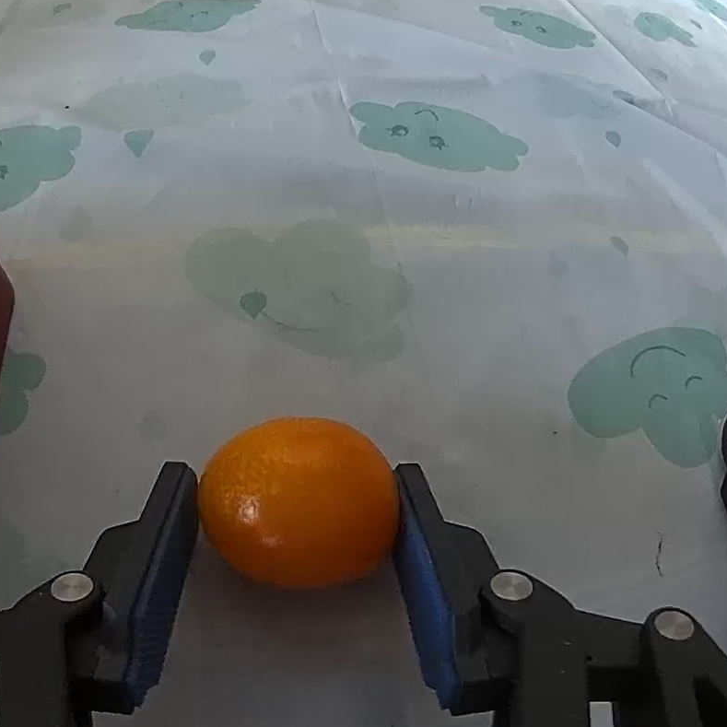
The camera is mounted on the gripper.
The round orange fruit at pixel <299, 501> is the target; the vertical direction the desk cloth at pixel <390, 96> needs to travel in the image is down.
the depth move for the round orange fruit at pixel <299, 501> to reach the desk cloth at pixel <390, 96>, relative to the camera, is farther
